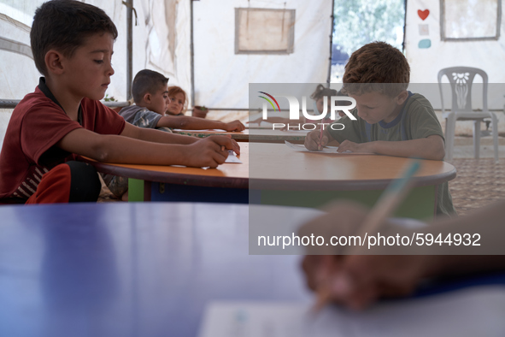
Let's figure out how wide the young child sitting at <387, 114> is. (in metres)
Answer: 0.34
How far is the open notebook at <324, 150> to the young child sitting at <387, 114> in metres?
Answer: 0.26
